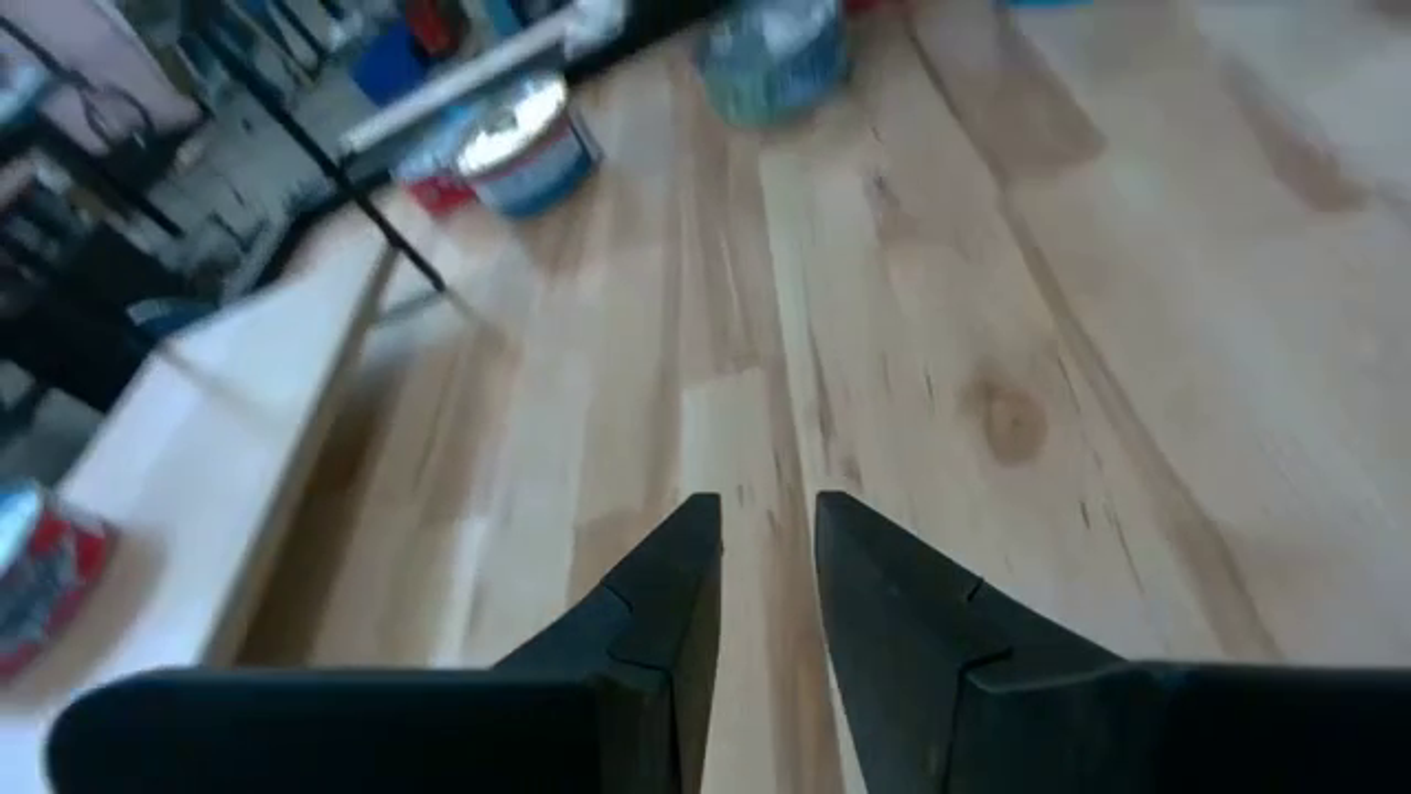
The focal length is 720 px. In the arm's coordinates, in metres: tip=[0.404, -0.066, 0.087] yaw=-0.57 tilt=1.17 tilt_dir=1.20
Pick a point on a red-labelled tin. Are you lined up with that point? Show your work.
Red-labelled tin: at (56, 541)
Spot straight below the gripper: (927, 731)
Error right in the image ≈ -0.325 m
Error up in the image ≈ 0.104 m
Image right, in the arm's axes = (cos(yaw), sin(yaw)) = (cos(-0.57), sin(-0.57)) = (0.842, -0.540)
Image up, in the arm's axes = (-sin(yaw), cos(yaw)) = (0.540, 0.842)
Move = error right * image right + error up * image up = -0.325 * (0.842, -0.540) + 0.104 * (0.540, 0.842) = (-0.217, 0.263) m
Goal = tip + move = (0.404, -0.066) + (-0.217, 0.263) = (0.187, 0.197) m
Length of the move = sqrt((-0.217)^2 + 0.263^2) = 0.341 m
Lined up (within 0.02 m)? 0.341 >= 0.02, so no
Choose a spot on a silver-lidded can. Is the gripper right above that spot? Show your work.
Silver-lidded can: at (525, 155)
Spot straight below the gripper: (927, 731)
Error right in the image ≈ -0.147 m
Error up in the image ≈ 0.325 m
Image right, in the arm's axes = (cos(yaw), sin(yaw)) = (cos(-0.57), sin(-0.57)) = (0.842, -0.540)
Image up, in the arm's axes = (-sin(yaw), cos(yaw)) = (0.540, 0.842)
Move = error right * image right + error up * image up = -0.147 * (0.842, -0.540) + 0.325 * (0.540, 0.842) = (0.052, 0.353) m
Goal = tip + move = (0.404, -0.066) + (0.052, 0.353) = (0.456, 0.287) m
Length of the move = sqrt(0.052^2 + 0.353^2) = 0.357 m
Lined up (within 0.02 m)? 0.357 >= 0.02, so no
